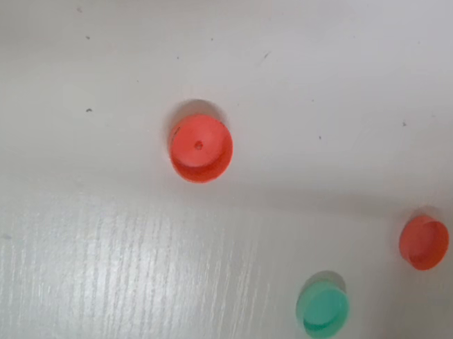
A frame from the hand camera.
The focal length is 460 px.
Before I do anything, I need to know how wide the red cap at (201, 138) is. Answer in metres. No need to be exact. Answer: 0.03 metres.
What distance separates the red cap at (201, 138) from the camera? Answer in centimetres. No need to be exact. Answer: 19 centimetres.
